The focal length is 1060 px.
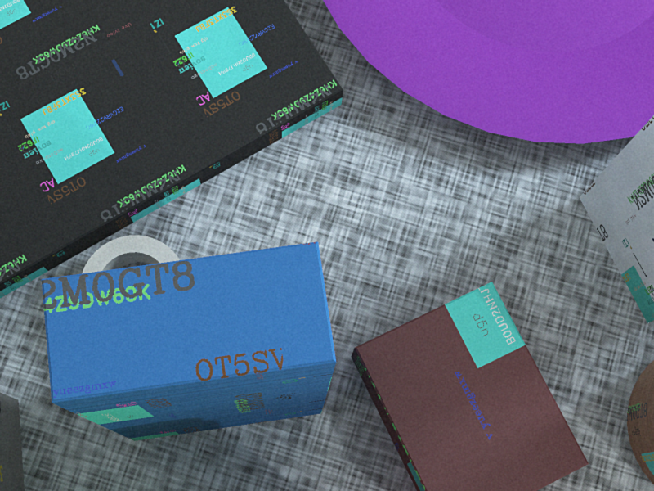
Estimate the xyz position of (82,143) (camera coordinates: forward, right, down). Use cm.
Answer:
(48.8, -11.3, -4.7)

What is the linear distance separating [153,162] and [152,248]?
0.133 feet

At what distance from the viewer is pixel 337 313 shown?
49.3cm

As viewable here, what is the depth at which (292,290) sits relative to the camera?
32.1 centimetres

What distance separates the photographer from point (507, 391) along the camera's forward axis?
45.7cm

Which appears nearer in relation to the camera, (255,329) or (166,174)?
(255,329)

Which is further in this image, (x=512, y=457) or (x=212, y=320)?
(x=512, y=457)

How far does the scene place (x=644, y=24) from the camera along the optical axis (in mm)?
529

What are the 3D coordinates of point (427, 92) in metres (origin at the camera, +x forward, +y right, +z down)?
(0.500, 0.047, -0.073)

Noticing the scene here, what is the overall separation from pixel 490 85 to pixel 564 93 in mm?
36

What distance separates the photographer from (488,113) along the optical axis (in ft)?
1.641

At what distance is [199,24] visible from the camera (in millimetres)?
504

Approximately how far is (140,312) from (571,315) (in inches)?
9.74

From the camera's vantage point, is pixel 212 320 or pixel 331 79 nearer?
pixel 212 320

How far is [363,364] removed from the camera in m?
0.458

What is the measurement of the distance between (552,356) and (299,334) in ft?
0.683

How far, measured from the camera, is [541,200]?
1.672 ft
